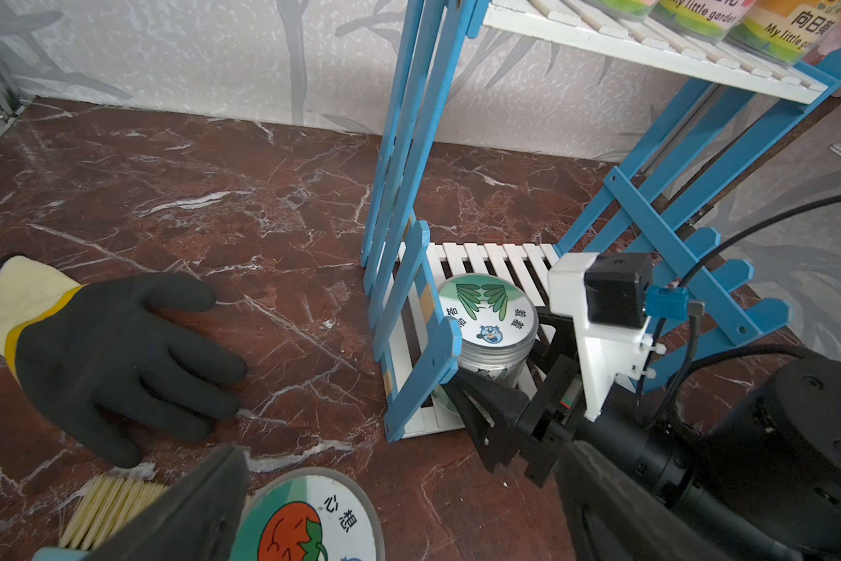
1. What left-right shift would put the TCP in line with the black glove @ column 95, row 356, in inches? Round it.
Maybe 9 inches left.
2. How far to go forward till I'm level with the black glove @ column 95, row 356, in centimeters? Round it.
Approx. 14 centimeters.
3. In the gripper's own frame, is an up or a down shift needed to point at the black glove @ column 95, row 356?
It's down.
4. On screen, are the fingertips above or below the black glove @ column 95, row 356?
The fingertips appear below the black glove @ column 95, row 356 in the 2D image.
